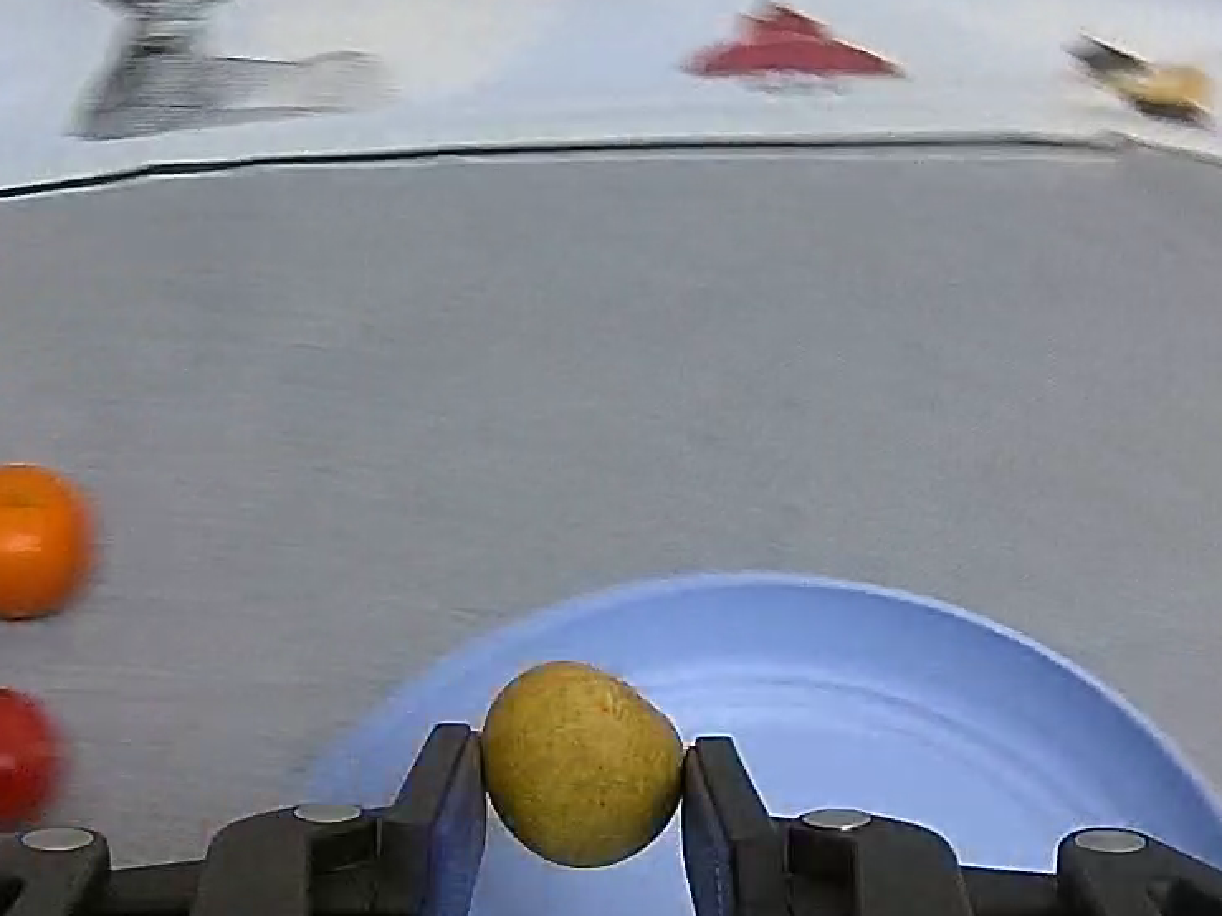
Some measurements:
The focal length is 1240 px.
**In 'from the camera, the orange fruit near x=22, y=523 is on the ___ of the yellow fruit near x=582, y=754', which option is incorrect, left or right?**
Right.

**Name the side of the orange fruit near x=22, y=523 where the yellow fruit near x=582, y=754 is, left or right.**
Right.

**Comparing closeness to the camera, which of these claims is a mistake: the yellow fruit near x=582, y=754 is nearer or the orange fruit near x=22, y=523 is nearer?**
The orange fruit is nearer.

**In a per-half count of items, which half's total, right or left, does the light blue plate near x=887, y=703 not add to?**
Left.

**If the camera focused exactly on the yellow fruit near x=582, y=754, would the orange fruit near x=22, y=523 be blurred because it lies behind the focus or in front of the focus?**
Behind the focus.

